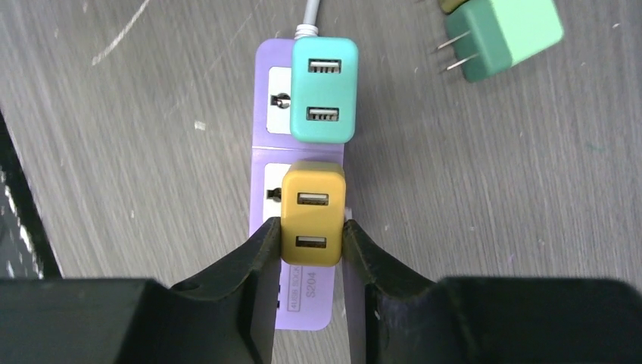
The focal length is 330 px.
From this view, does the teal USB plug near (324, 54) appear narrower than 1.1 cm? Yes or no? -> No.
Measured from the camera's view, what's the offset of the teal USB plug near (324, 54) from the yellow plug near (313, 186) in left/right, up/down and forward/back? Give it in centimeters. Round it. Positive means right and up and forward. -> (0, 5, -1)
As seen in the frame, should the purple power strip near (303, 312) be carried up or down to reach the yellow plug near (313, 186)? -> up
